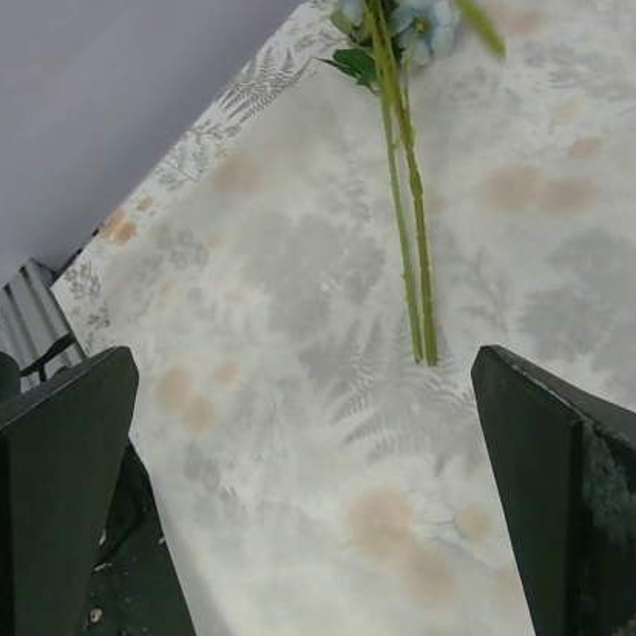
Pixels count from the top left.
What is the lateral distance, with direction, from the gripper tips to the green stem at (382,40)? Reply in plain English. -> The arm's lateral step to align the jaws with the green stem at (382,40) is 6.8 cm right.
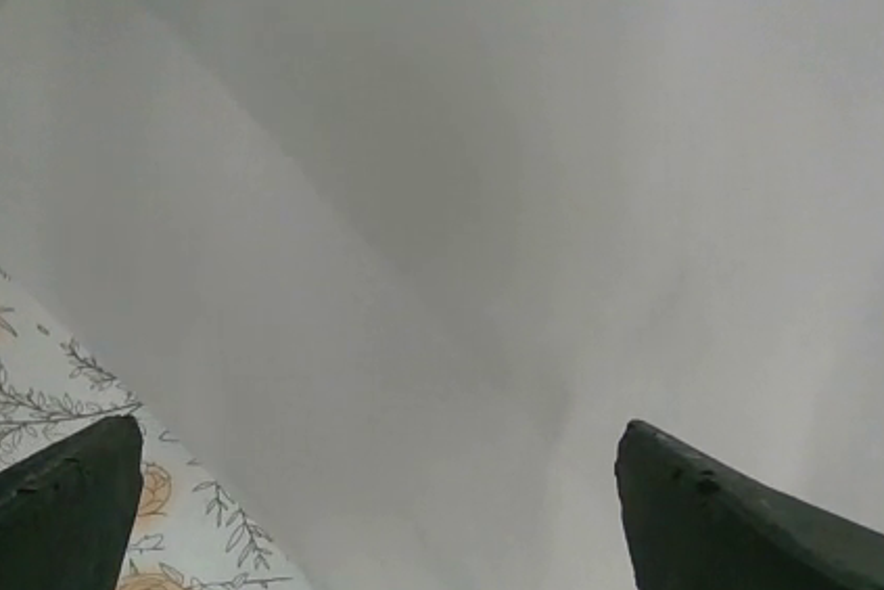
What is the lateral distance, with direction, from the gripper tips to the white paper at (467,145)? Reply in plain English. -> The arm's lateral step to align the jaws with the white paper at (467,145) is 2.8 cm right.
